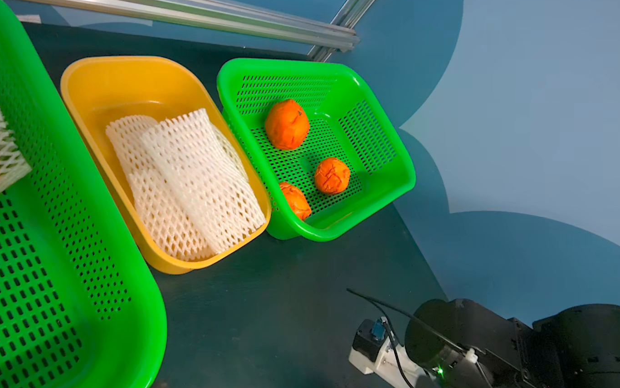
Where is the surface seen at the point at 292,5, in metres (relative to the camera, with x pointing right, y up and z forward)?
(-0.036, 0.340, 0.597)

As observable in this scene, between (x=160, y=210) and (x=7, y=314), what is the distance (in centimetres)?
14.3

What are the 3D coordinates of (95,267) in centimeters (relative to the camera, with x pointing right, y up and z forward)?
(-18.0, -5.8, 24.5)

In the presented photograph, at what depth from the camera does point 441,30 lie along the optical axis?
60.2 centimetres

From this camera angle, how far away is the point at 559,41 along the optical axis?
50.5 cm

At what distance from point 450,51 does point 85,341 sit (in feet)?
2.261

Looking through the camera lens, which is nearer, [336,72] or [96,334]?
[96,334]

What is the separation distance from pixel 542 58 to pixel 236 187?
0.537m

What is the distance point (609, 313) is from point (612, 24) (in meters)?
0.451

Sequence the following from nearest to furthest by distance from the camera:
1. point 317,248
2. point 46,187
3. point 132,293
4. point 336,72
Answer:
point 132,293 < point 46,187 < point 317,248 < point 336,72

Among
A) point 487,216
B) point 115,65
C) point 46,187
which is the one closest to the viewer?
point 46,187

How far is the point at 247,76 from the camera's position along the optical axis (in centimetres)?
42.3

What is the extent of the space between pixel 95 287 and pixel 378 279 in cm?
43.0

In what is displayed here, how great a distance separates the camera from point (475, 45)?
57.5 cm

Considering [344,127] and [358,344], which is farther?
[344,127]

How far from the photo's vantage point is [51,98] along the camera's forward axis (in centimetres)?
23.4

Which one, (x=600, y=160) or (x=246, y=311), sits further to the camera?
(x=600, y=160)

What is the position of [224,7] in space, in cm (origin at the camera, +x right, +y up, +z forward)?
(-13.6, 27.3, 47.9)

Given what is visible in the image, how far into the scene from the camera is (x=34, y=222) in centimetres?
26.6

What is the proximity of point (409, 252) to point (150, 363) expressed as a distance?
539mm

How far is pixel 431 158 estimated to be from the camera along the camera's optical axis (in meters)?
0.666

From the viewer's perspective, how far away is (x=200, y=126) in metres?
0.302

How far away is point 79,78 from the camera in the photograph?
1.004 feet
